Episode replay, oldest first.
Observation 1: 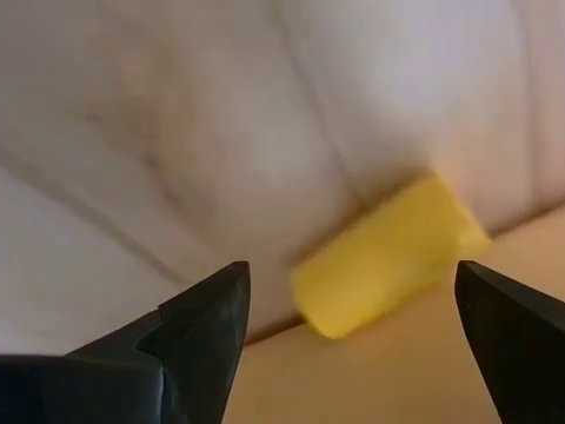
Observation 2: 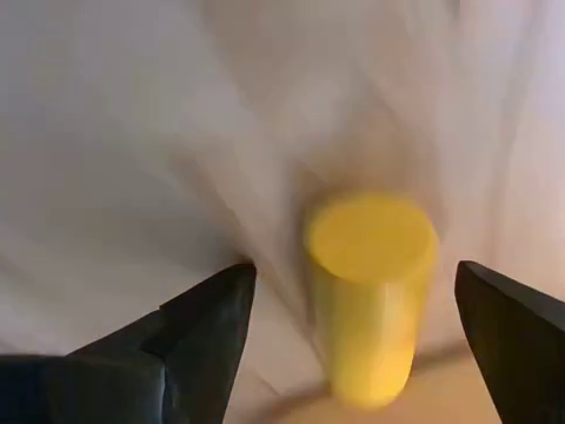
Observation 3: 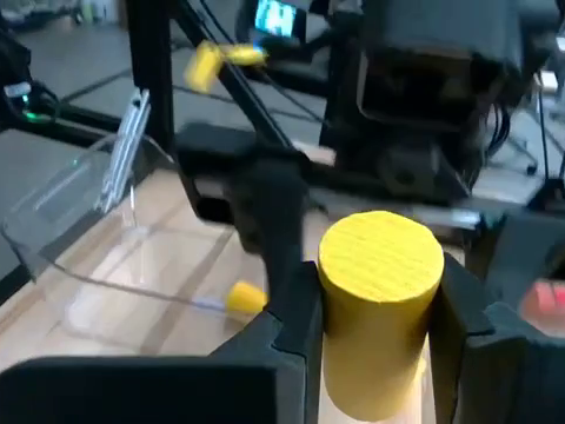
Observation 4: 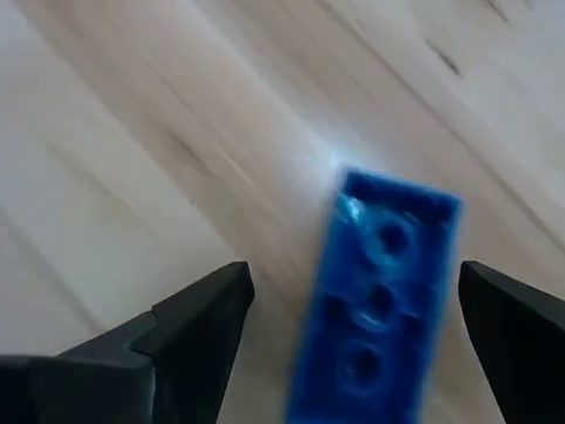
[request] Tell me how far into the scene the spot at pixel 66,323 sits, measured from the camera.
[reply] 11.6 centimetres
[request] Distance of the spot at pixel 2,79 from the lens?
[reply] 12.6 centimetres
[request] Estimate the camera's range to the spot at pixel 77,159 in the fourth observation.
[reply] 12.2 centimetres
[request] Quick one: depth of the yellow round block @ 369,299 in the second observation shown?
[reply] 8.8 centimetres
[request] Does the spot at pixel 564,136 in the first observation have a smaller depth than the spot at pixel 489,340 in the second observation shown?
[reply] no
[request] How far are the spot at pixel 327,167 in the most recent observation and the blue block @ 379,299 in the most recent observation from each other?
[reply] 4.3 centimetres
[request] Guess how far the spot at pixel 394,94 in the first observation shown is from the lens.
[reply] 10.7 centimetres
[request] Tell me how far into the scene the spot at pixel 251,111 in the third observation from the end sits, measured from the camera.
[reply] 7.7 centimetres
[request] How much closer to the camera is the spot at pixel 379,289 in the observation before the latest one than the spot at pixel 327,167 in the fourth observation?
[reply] 4.1 centimetres
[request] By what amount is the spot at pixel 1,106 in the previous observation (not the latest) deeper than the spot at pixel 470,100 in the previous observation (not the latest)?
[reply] 43.1 centimetres
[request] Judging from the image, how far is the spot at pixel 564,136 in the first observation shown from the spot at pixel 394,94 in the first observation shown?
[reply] 7.4 centimetres
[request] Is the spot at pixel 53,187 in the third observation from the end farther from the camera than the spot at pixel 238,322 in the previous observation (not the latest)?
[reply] no
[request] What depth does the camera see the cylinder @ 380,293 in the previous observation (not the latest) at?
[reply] 7.9 centimetres
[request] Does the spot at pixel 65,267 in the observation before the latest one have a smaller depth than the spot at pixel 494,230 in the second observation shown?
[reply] no
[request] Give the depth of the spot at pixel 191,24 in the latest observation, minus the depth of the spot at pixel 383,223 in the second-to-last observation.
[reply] 3.3 centimetres
